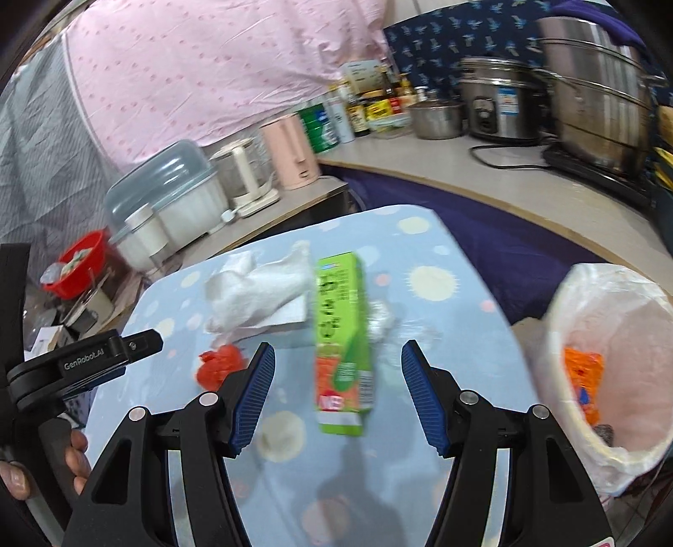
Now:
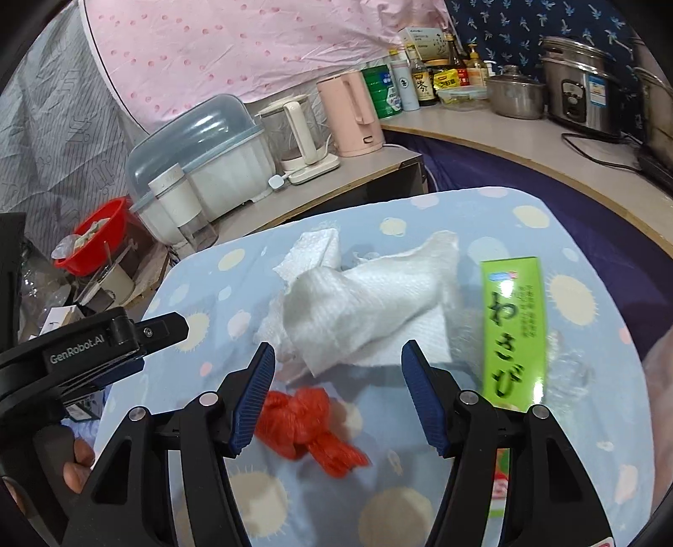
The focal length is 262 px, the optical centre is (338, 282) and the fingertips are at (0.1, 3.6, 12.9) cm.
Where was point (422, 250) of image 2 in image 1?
[292, 258]
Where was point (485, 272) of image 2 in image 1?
[321, 265]
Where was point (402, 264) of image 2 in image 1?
[282, 267]
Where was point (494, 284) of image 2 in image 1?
[325, 271]
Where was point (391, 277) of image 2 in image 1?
[272, 276]
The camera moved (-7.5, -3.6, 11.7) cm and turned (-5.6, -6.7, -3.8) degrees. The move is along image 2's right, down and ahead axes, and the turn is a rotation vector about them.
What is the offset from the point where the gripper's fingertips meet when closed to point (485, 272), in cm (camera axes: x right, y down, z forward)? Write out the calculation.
Same point in image 1: (321, 265)
Lens distortion: too large to triangulate
Estimated depth ≈ 14.0 cm
Right of the camera ≈ 8.9 cm
Down from the camera ≈ -0.7 cm
Offset = (right, down, depth) − fingertips = (8.9, -0.7, 14.0) − (0.1, 3.6, 12.9) = (8.8, -4.3, 1.1) cm
If I closed now, would that point be between the fingertips? no
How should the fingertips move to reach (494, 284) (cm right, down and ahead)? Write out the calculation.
Same point in image 1: (325, 271)
Lens distortion: too large to triangulate
Estimated depth ≈ 13.5 cm
Right of the camera ≈ 9.2 cm
Down from the camera ≈ 0.1 cm
Offset = (right, down, depth) − fingertips = (9.2, 0.1, 13.5) − (0.1, 3.6, 12.9) = (9.1, -3.5, 0.6) cm
If I closed now, would that point be between the fingertips? no
